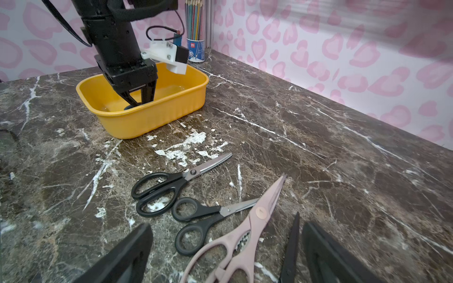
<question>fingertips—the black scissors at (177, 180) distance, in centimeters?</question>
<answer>16.6 centimeters</answer>
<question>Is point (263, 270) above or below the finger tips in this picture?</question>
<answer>Below</answer>
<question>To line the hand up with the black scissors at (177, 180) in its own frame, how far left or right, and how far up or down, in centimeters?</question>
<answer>7.5 centimeters to the left, 7.0 centimeters down</answer>
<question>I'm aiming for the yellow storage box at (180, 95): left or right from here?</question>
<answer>Left</answer>
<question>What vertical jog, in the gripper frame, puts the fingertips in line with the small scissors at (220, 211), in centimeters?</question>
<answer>9.1 centimeters down</answer>
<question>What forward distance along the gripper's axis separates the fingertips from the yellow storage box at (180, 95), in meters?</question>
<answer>0.264 meters</answer>
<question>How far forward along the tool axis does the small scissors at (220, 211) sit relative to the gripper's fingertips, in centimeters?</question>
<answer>9.4 centimeters</answer>
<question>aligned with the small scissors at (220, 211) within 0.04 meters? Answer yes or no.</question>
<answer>No</answer>
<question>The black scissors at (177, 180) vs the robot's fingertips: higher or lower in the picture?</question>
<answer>Higher</answer>
